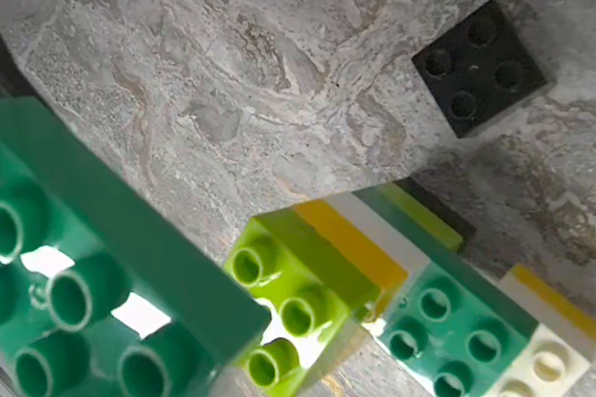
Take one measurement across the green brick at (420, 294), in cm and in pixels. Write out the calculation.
Real size ≈ 3.2 cm
Opposite edges: (381, 340), (455, 254)
Size in pixels = √((455 - 381)² + (340 - 254)²) = 113 px
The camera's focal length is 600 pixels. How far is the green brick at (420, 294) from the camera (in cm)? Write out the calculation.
Distance = focal length · real size / size in pixels = 600 · 3.2 / 113 = 17.0 cm
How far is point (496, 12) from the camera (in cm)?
19.8
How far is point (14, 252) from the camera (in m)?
0.10
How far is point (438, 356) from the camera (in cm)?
18.0
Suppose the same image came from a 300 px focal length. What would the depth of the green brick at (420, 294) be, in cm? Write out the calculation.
Distance = focal length · real size / size in pixels = 300 · 3.2 / 113 = 8.5 cm
